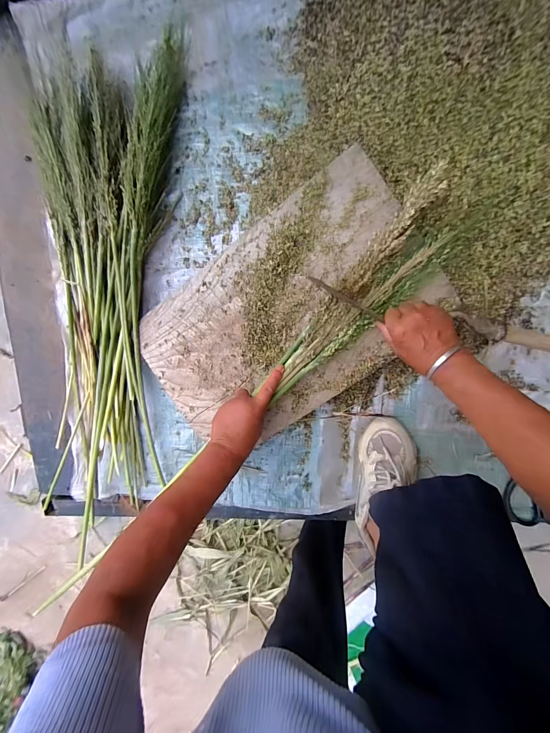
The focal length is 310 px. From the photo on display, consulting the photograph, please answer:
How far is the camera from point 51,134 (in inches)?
21.28

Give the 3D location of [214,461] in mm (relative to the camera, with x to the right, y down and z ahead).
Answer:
(-80, 126, 409)

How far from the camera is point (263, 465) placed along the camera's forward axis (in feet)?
1.93

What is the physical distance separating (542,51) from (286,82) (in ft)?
1.21

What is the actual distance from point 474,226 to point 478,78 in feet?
0.69

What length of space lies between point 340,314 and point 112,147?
1.539ft

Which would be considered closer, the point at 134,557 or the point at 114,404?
the point at 134,557

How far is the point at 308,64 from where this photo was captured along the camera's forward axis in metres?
0.50

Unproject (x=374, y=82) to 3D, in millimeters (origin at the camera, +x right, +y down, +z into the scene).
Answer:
(150, -428, 465)

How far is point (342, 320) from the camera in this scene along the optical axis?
0.48 metres

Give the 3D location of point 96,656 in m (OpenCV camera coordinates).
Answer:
(-0.144, 0.235, 0.249)

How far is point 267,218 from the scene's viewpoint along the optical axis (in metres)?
0.50

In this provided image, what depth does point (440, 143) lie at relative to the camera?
1.534 feet

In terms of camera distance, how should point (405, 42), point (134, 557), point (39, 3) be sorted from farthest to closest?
point (39, 3)
point (405, 42)
point (134, 557)

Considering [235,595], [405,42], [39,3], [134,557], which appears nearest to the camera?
[134,557]

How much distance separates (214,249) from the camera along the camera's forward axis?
1.843ft

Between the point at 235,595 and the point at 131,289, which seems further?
the point at 235,595

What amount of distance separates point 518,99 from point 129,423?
0.82 m

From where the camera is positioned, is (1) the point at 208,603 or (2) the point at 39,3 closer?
(2) the point at 39,3

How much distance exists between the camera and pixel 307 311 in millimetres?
505

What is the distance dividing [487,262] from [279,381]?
0.38 m

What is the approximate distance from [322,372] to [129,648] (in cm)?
39.9

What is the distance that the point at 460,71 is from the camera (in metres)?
0.45
